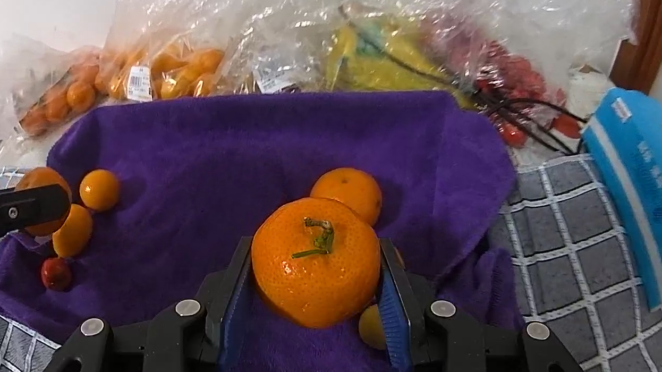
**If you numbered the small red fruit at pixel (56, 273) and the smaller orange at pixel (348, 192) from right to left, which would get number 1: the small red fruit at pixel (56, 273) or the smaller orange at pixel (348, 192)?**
The smaller orange.

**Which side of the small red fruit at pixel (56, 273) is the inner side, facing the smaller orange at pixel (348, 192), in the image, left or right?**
Right.

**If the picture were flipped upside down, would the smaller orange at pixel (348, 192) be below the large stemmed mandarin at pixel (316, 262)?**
Yes.

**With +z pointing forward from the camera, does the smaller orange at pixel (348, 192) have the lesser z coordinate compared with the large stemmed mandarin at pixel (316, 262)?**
No.

